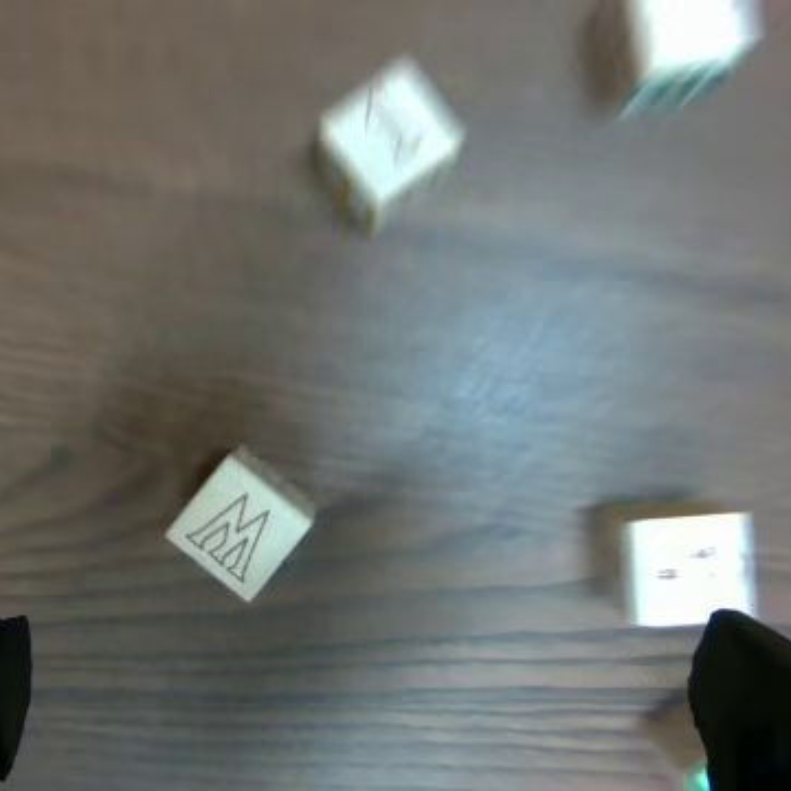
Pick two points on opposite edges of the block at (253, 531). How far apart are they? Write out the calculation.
Actual span ~ 3.0 cm
Endpoints: (200, 488), (284, 556)
Span in pixels = sqrt((284 - 200)**2 + (556 - 488)**2) = 108 px
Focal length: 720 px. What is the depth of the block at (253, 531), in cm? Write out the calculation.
Depth = focal length * actual span / span in pixels = 720 * 3.0 / 108 = 20.0 cm
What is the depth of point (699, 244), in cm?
22.8
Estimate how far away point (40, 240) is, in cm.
22.8
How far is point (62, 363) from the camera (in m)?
0.229
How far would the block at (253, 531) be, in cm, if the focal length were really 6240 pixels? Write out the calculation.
Depth = focal length * actual span / span in pixels = 6240 * 3.0 / 108 = 173.3 cm
